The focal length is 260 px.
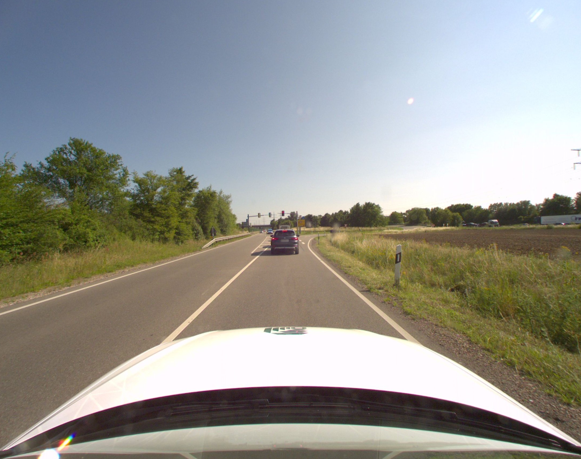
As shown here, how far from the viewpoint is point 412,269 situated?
27.7ft

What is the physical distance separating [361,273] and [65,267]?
10592 mm

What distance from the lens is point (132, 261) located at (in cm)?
1185

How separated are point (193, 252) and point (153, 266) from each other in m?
7.35

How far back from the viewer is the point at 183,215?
81.6 ft

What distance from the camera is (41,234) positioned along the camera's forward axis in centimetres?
947

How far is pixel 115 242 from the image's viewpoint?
1504 cm

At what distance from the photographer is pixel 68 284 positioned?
292 inches

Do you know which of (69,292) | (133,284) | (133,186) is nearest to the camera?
(69,292)

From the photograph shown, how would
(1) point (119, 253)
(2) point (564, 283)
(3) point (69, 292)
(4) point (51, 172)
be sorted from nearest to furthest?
(2) point (564, 283) < (3) point (69, 292) < (1) point (119, 253) < (4) point (51, 172)

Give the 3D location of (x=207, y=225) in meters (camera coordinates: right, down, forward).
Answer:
(-11.14, -0.51, 34.33)

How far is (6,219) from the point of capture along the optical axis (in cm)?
839

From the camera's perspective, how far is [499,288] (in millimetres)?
5252

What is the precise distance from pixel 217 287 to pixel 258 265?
450 cm

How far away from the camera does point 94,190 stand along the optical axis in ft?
58.2

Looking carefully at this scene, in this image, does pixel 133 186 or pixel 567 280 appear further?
pixel 133 186

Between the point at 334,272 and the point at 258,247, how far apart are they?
1515 centimetres

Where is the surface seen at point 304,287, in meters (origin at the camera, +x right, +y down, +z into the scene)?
(0.34, 1.50, 6.84)

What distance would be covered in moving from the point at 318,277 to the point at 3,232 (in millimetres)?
10046

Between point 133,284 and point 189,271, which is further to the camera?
point 189,271

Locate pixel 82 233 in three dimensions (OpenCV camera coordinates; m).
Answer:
(-9.36, 0.18, 11.32)

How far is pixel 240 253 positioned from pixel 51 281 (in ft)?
33.3

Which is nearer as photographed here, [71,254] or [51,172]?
[71,254]
